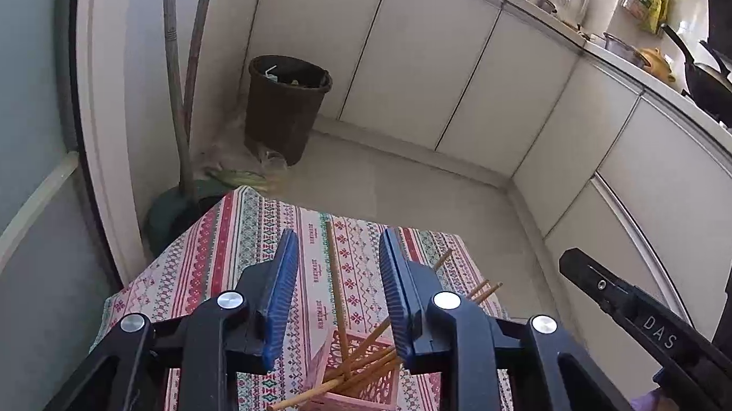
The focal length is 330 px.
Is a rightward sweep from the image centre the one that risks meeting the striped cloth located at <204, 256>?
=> no
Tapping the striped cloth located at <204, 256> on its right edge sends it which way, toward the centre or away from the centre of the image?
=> away from the centre
